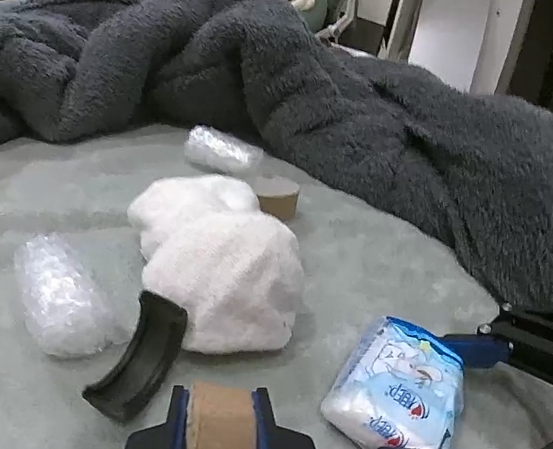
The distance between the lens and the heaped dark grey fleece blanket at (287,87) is 0.36 m.
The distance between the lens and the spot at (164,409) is 0.14 m.
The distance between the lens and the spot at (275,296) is 0.16 m.
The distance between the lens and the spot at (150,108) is 0.40 m.
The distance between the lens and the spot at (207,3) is 0.37 m.
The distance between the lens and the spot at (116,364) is 0.14 m.
